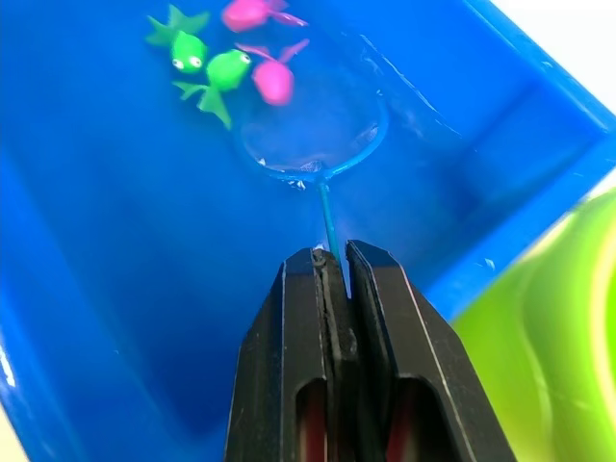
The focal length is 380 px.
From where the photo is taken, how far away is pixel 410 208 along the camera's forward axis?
167mm

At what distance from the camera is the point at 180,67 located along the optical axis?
18.0 cm

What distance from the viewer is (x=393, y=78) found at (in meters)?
0.185

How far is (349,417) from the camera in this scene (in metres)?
0.064

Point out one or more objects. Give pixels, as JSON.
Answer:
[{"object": "net", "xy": [313, 134]}]

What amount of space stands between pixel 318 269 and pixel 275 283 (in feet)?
0.034

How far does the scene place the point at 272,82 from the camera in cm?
17.3

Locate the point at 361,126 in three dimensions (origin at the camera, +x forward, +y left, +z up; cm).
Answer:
(17.8, -2.5, 4.8)

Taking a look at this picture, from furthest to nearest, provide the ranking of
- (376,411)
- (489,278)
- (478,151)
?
(478,151)
(489,278)
(376,411)

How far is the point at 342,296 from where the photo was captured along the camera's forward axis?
2.95 inches

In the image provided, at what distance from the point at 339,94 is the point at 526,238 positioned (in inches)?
4.44

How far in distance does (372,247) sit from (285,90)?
116 mm

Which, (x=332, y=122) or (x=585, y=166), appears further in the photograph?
(x=332, y=122)

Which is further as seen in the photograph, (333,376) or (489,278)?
(489,278)

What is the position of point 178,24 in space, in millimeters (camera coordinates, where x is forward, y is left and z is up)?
(189, 66, 103)

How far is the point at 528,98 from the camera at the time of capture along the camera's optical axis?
14.0 centimetres

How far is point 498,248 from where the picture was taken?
0.104 metres

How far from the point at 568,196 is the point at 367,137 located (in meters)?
0.088
